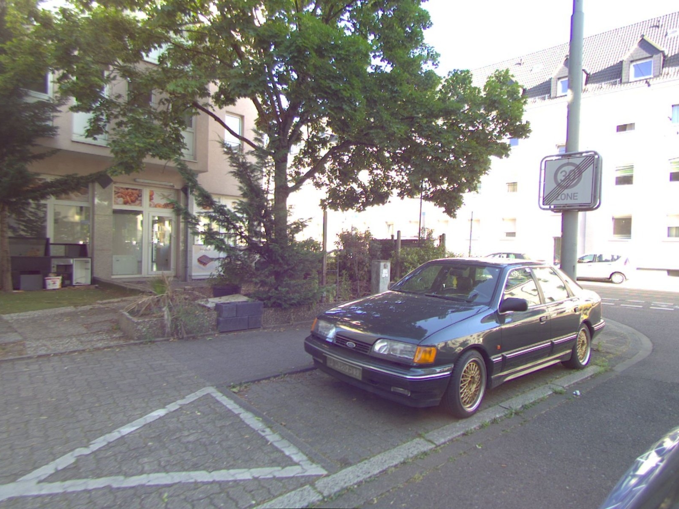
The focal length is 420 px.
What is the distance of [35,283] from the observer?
10.6 meters

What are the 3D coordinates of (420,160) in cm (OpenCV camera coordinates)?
(169, -191, 896)

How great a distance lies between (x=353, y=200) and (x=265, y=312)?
7.06 meters

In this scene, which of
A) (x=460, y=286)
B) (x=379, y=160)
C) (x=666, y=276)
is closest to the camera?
(x=460, y=286)

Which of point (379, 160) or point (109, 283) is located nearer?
point (109, 283)

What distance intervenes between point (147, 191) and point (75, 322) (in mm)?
8365

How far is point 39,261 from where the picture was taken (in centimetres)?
1071

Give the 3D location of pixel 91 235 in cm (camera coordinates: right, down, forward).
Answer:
(-764, -55, 1252)

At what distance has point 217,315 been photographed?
6.36 meters

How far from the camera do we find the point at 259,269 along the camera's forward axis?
23.2ft

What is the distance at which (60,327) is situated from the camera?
603 centimetres

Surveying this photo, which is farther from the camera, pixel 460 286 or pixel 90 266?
pixel 90 266

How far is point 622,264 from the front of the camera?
75.3 feet

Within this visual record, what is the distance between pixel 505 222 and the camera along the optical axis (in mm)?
30718

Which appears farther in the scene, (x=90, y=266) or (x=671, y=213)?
(x=671, y=213)

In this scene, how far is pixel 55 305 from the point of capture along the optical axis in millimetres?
7691

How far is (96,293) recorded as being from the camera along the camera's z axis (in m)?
10.1

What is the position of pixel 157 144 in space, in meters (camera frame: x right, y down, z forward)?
(-2.97, -1.73, 6.68)

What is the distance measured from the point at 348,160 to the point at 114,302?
8030 millimetres

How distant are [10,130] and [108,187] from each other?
4.22 meters

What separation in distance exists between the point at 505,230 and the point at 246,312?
90.7 ft

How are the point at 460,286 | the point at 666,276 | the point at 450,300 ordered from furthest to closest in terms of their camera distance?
the point at 666,276 → the point at 460,286 → the point at 450,300

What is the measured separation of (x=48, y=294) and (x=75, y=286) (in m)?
1.50
